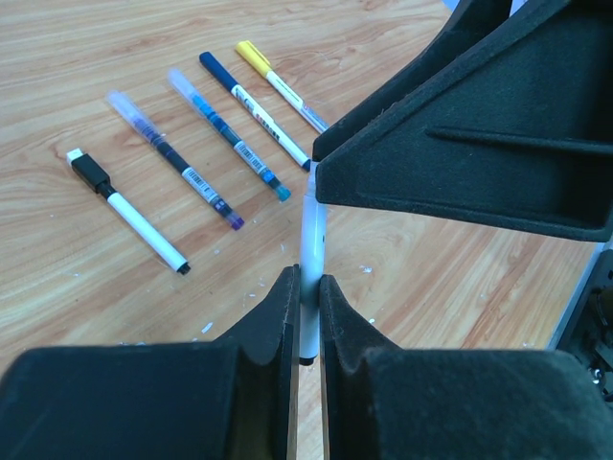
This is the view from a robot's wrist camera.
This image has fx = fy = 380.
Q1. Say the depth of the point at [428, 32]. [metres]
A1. roughly 0.523 metres

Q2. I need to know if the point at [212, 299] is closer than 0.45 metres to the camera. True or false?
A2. true

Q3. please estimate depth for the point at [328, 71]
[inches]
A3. roughly 15.8 inches

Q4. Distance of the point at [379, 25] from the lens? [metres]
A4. roughly 0.482 metres

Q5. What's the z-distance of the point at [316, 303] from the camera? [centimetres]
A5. roughly 10.8 centimetres

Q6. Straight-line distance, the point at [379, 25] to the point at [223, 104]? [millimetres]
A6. roughly 276 millimetres

